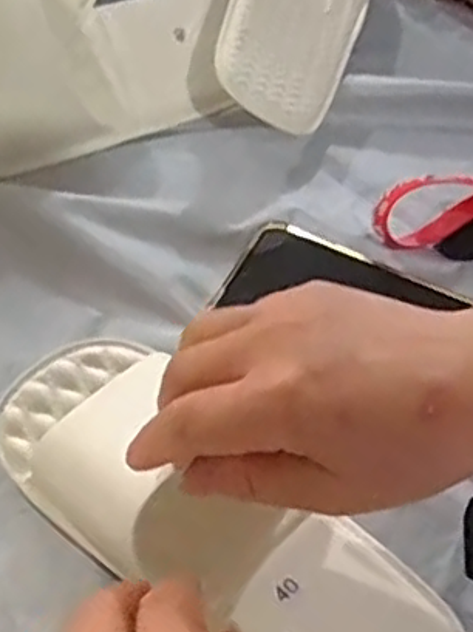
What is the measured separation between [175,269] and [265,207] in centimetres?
6.9

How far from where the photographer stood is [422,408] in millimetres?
273

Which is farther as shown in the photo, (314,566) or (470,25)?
(470,25)

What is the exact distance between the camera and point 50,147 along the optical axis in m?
0.514

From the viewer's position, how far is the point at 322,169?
1.721ft

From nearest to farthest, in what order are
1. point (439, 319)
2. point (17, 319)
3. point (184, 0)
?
point (439, 319)
point (17, 319)
point (184, 0)

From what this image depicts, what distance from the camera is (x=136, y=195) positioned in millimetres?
506

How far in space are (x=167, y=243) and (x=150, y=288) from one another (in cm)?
3.2

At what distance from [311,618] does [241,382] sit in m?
0.133

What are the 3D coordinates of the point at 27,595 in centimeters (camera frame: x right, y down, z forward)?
(-9.0, 12.0, 36.4)

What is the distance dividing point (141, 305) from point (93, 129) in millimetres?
121

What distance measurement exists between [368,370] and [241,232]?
223 mm

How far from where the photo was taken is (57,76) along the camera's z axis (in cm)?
50.0

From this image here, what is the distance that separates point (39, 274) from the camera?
468 mm

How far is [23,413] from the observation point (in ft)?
1.327

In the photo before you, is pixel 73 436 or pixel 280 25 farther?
pixel 280 25

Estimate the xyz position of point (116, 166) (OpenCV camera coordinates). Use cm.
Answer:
(-7.2, -8.9, 51.9)

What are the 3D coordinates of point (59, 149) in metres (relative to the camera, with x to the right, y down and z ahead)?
(-0.105, -0.098, 0.515)

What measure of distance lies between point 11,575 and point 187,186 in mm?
246

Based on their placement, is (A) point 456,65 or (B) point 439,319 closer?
(B) point 439,319

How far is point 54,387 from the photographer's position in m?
0.414

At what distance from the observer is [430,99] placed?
0.552 m

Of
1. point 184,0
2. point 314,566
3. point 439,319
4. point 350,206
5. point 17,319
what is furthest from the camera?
point 184,0
